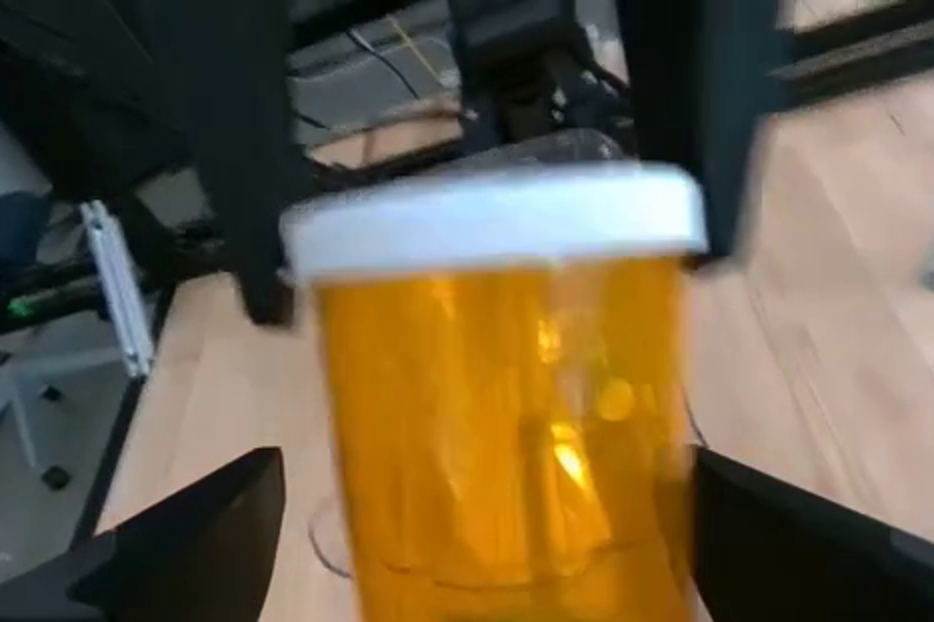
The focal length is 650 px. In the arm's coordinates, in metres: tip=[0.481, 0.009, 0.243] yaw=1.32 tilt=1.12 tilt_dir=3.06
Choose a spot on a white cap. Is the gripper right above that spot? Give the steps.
White cap: at (555, 213)
Spot straight below the gripper: (485, 468)
Error right in the image ≈ 0.022 m
Error up in the image ≈ -0.008 m (as if seen from straight overhead; perspective puts the point's pixel above the landing spot)
Image right, in the arm's axes = (cos(yaw), sin(yaw)) = (cos(1.32), sin(1.32)) = (0.248, 0.969)
Image up, in the arm's axes = (-sin(yaw), cos(yaw)) = (-0.969, 0.248)
Move = error right × image right + error up × image up = 0.022 × (0.248, 0.969) + (-0.008) × (-0.969, 0.248) = (0.013, 0.019) m
Target = tip + move = (0.481, 0.009) + (0.013, 0.019) = (0.494, 0.028) m
Length of the move = √(0.013² + 0.019²) = 0.023 m
Lined up (within 0.02 m)? 0.023 ≥ 0.02, so no
